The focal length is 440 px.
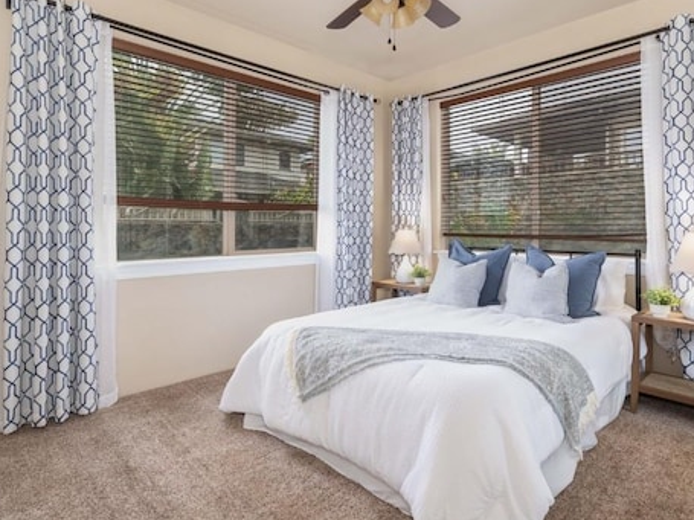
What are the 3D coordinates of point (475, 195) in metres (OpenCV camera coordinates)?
(1.20, -0.60, 4.04)

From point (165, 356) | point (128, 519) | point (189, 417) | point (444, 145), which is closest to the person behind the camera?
point (128, 519)

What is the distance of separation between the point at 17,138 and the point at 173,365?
5.70 feet

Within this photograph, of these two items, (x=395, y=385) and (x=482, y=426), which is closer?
(x=482, y=426)

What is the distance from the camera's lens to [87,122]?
2.74 m

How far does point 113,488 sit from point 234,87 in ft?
9.33

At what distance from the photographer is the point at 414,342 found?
7.05ft

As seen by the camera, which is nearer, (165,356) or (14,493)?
(14,493)

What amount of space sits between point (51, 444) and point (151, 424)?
47 centimetres

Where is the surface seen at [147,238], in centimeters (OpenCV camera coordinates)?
(-141, -16, 326)

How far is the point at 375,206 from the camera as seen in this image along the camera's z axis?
4672 millimetres

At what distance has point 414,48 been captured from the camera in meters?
3.81

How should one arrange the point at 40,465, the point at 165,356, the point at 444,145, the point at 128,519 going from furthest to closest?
the point at 444,145
the point at 165,356
the point at 40,465
the point at 128,519

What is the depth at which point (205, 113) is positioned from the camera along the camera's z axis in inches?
135

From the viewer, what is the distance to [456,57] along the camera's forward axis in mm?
3990

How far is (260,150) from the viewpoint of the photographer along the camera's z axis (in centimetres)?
376

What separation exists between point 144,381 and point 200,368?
0.41 m

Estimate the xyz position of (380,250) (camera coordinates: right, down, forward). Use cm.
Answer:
(37, -10, 474)

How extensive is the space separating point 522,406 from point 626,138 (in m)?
2.43

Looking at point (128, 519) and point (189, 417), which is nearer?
point (128, 519)

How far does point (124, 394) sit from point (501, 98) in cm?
375

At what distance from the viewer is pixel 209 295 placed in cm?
353

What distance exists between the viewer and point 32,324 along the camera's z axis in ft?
8.63
